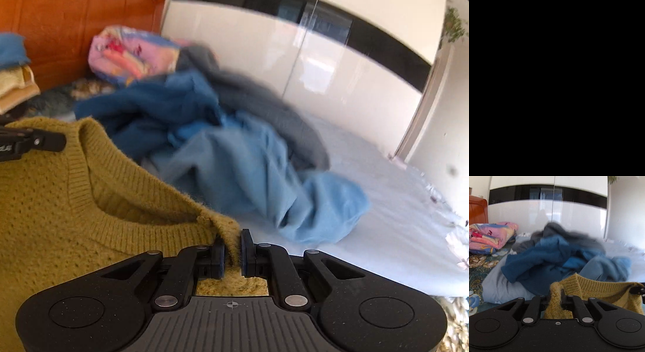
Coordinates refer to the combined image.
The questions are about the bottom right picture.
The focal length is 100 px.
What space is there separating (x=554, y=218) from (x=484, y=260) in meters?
1.28

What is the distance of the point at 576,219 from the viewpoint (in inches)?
62.81

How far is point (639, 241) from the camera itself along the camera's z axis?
1.89 m

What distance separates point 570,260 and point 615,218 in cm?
331.4

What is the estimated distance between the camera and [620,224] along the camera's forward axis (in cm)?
248.5

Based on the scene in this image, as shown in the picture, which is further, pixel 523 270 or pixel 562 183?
pixel 562 183

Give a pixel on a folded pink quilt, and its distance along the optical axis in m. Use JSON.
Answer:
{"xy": [489, 238], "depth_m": 0.668}

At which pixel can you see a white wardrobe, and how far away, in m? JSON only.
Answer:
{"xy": [543, 209], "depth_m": 1.424}

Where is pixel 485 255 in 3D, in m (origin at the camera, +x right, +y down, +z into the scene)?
(-0.570, -0.075, 0.656)

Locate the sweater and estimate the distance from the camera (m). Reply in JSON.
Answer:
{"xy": [597, 288], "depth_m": 0.179}

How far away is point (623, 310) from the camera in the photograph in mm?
62

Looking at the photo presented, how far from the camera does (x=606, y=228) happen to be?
3124 millimetres

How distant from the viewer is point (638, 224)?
70.93 inches

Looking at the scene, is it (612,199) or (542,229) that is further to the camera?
(612,199)

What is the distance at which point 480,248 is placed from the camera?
62.8 cm

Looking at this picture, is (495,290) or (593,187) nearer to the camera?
(495,290)

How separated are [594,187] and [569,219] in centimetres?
84.1

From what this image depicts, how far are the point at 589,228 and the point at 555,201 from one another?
0.78 meters

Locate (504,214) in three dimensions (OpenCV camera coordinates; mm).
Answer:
(-836, -789, 1305)

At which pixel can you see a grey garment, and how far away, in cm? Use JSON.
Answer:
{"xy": [563, 235], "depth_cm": 36.0}

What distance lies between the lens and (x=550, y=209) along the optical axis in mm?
1445
